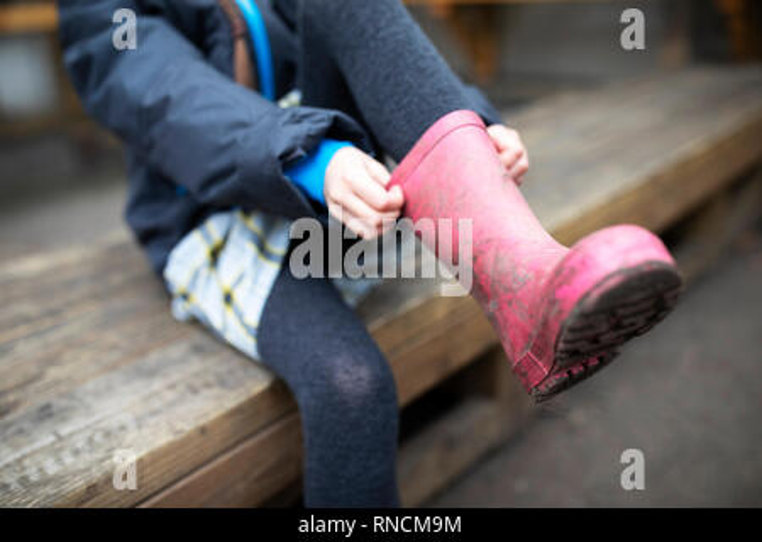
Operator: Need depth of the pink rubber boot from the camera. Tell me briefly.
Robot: Roughly 77.1 cm from the viewpoint.
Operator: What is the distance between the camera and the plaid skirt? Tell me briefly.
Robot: Somewhere near 98.5 cm.
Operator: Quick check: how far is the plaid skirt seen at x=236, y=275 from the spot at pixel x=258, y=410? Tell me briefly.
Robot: Looks like 14.0 cm.
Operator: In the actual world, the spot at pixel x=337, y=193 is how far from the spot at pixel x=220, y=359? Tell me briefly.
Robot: Somewhere around 23.9 cm.
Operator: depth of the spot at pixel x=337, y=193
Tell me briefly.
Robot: It's about 82.6 cm away.
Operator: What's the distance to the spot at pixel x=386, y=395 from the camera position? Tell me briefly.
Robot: Approximately 90.3 cm.
